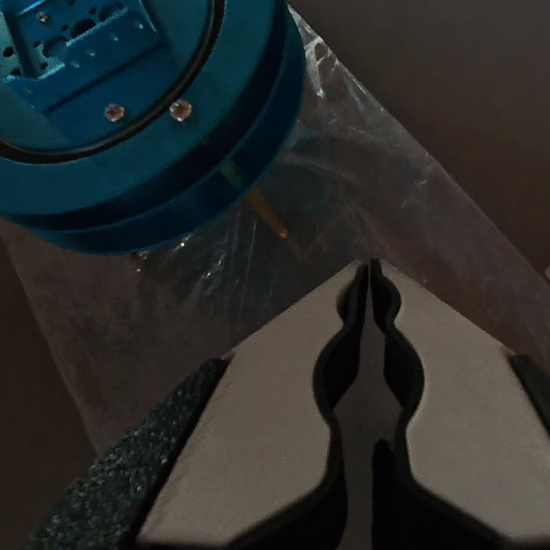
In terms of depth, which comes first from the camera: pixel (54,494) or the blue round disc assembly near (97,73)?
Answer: the blue round disc assembly near (97,73)
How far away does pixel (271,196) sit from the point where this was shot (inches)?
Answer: around 8.5 inches
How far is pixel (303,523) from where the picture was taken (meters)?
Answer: around 0.066 meters
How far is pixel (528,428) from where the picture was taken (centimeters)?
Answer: around 7.0 centimeters
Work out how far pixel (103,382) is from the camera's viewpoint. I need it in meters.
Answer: around 0.214 meters
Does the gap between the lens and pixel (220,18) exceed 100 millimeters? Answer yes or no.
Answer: yes
